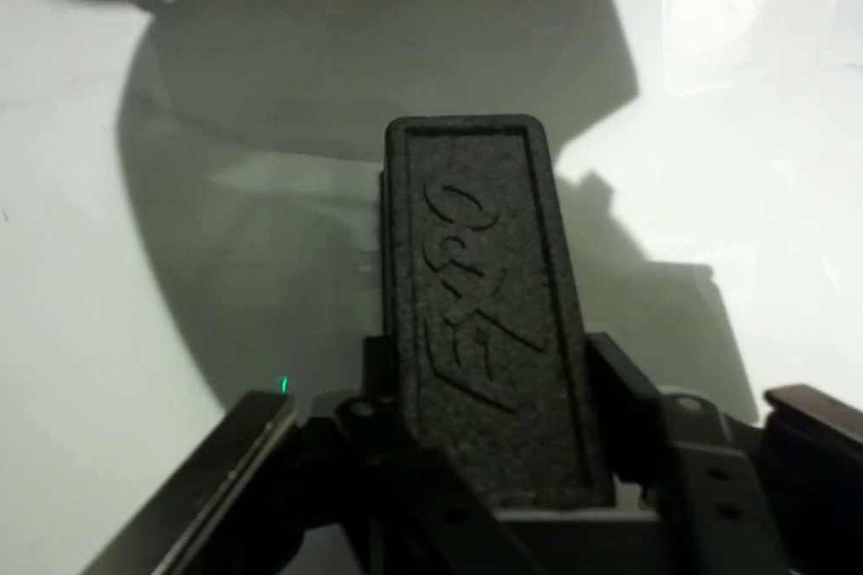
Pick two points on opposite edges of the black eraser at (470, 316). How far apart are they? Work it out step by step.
True size ≈ 4.9 cm
Opposite edges: (385, 333), (577, 297)
Size in the image = √((577 - 385)² + (333 - 297)²) = 195 px
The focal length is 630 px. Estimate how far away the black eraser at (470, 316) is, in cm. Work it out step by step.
Depth = focal length · true size / size in the image = 630 · 4.9 / 195 = 15.8 cm
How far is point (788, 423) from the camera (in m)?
0.117
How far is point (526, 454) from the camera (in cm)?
14.0
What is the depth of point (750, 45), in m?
0.268
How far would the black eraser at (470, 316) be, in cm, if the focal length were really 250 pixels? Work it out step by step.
Depth = focal length · true size / size in the image = 250 · 4.9 / 195 = 6.3 cm
